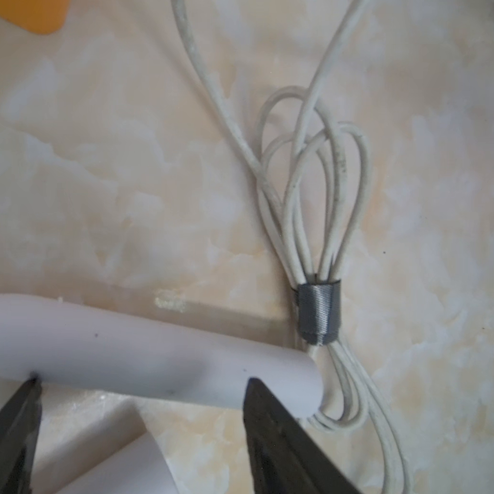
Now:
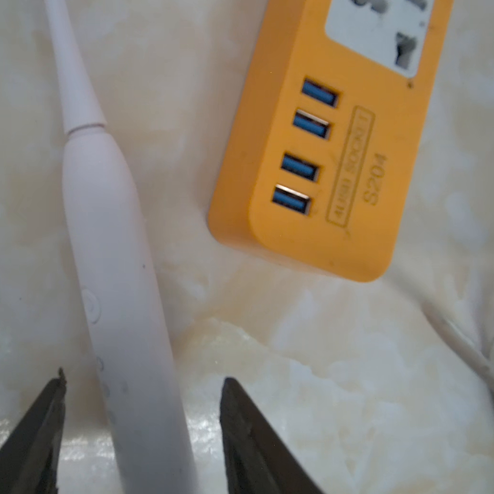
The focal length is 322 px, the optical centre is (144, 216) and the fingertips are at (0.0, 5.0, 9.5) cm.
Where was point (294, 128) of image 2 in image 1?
out of view
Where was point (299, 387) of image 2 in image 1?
[37, 166]
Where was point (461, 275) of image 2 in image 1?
[227, 74]
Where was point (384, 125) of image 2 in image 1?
out of view
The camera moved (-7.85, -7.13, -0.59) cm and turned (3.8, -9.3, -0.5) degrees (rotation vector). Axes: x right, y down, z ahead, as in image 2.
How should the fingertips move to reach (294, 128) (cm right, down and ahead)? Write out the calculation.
Match in image 1: out of view, so can't triangulate
Depth ≈ 8.9 cm
Right of the camera = (x − centre x) × depth ÷ focal length = (294 − 144) × 8.9 ÷ 322 = 4.1 cm
Down from the camera = (y − centre y) × depth ÷ focal length = (128 − 216) × 8.9 ÷ 322 = -2.4 cm
Offset = (right, down, depth) − fingertips = (4.1, -2.4, 8.9) − (0.0, 5.0, 9.5) = (4.1, -7.4, -0.6) cm
Between the fingers? no
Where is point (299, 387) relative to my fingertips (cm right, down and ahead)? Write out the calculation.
Match in image 1: (37, 166)
Lens distortion: small
Corrected for the turn = (37, 166) rotated by (-3.8, 9.3, 0.5) degrees = (93, 189)
Disparity in x = 93 − 299 = -206 px
Pixels from centre = 93 − 144 = -51 px
Depth = (focal length × move right − pixels from centre × move ahead) ÷ disparity = (322 × (-7.85) − (-51) × (-0.59)) ÷ (-206) = (-2527.7 − 30.09) ÷ (-206) = -2557.79 ÷ (-206) = 12.4 cm
Right of the camera ≈ 6.0 cm
Down from the camera ≈ 6.2 cm
Offset = (right, down, depth) − fingertips = (6.0, 6.2, 12.4) − (0.0, 5.0, 9.5) = (6.0, 1.2, 2.9) cm
Between the fingers? no
